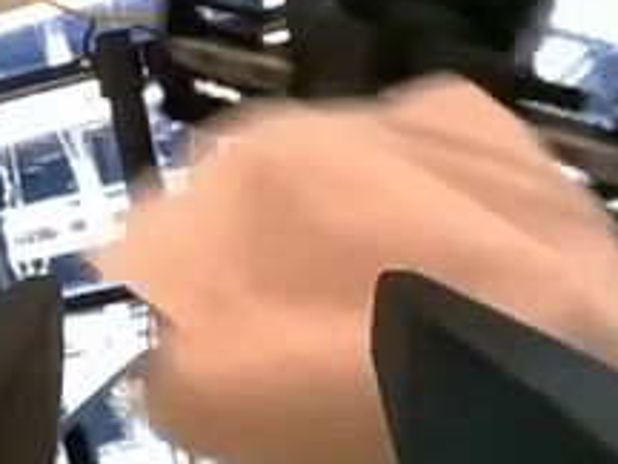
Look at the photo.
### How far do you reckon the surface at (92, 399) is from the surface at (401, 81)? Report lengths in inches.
Just about 71.8 in.

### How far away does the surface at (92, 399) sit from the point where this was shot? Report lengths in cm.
Close to 200.5 cm.

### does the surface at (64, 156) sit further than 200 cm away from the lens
yes

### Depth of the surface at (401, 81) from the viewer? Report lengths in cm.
Roughly 30.1 cm from the viewpoint.

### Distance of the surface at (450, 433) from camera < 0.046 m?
no

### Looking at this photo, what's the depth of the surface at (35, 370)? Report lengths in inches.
Around 3.5 in.

